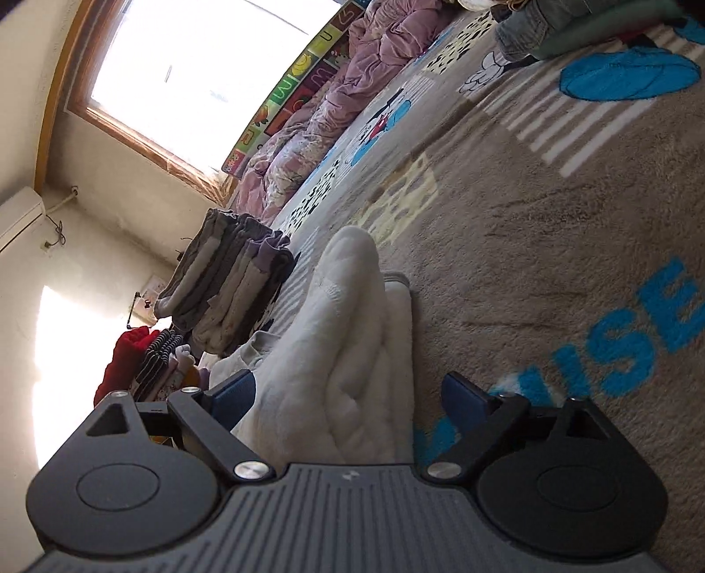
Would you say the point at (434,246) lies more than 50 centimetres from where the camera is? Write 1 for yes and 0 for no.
0
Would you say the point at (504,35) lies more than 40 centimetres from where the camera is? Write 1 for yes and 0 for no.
0
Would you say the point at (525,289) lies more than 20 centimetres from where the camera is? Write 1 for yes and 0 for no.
0
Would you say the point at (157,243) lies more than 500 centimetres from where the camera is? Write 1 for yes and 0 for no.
0
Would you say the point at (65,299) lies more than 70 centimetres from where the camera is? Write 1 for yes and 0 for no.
1
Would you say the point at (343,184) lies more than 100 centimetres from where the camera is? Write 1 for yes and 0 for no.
0
